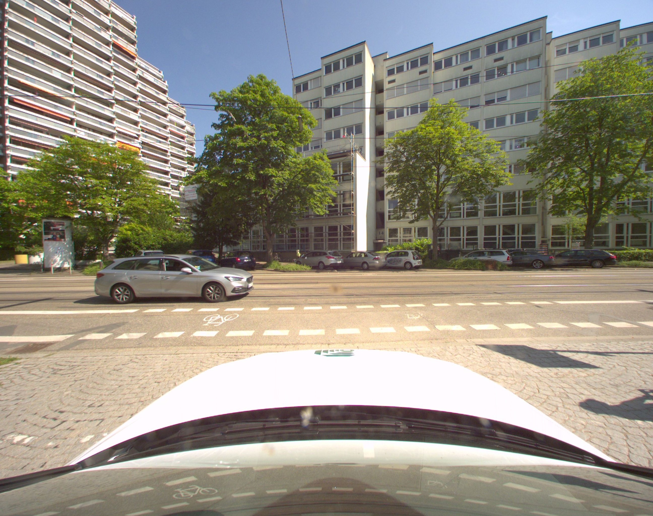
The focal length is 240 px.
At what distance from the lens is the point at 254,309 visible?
262 inches

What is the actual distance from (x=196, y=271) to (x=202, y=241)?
57.0 ft

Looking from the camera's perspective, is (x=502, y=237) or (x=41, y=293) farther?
(x=502, y=237)

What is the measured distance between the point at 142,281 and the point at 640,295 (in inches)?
599

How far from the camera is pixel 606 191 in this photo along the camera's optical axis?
18647 mm

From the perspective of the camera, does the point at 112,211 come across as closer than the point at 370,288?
No

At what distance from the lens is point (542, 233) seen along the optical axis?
3008 centimetres

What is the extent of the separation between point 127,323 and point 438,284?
10.2m

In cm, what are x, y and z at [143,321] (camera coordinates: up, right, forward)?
(-149, -433, 563)

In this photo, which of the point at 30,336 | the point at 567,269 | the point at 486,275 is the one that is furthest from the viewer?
the point at 567,269

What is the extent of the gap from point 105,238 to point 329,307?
2255 centimetres

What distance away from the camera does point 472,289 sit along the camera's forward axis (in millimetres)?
8968

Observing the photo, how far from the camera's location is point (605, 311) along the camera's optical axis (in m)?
5.88

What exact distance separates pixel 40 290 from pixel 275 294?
1019cm

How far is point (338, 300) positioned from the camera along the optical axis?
295 inches

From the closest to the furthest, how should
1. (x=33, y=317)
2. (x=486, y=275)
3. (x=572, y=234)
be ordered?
(x=33, y=317) < (x=486, y=275) < (x=572, y=234)

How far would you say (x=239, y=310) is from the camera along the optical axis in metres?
6.61

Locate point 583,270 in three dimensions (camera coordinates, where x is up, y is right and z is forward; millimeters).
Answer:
(-922, 16521, 15993)

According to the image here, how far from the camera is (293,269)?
1697 cm

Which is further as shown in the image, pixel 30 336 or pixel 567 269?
pixel 567 269

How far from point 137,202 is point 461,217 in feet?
107

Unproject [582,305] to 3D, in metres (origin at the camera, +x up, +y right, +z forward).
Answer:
(-1.27, 6.67, 6.49)

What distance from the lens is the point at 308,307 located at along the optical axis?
6.64 meters
